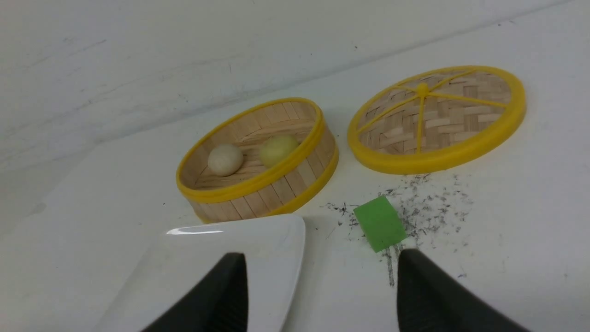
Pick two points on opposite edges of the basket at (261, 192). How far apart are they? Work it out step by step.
Real size ≈ 20.2 cm
Edges: (189, 201), (329, 131)
Apparent size = √((329 − 189)² + (201 − 131)²) = 157 px
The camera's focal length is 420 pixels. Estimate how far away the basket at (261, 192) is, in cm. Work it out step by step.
Depth = focal length × real size ÷ apparent size = 420 × 20.2 ÷ 157 = 54.0 cm
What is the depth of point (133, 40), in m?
0.900
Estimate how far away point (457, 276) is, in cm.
35.0
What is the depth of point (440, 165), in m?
0.461
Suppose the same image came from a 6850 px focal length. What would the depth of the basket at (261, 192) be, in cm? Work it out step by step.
Depth = focal length × real size ÷ apparent size = 6850 × 20.2 ÷ 157 = 881.3 cm
